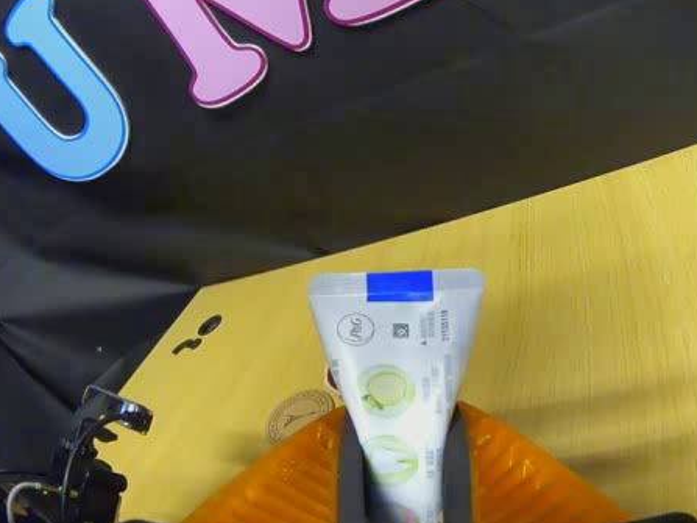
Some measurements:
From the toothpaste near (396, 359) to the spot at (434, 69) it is 46.9 centimeters.
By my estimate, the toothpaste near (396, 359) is 11.9 centimeters from the camera.
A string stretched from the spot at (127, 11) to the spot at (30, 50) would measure 20.7 centimeters.
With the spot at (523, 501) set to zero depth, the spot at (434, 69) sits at 40.9 centimeters.
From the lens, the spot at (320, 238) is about 77.8 centimeters away.
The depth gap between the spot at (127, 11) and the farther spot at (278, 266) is 38.4 centimeters.
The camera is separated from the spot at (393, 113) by 55.8 centimeters.
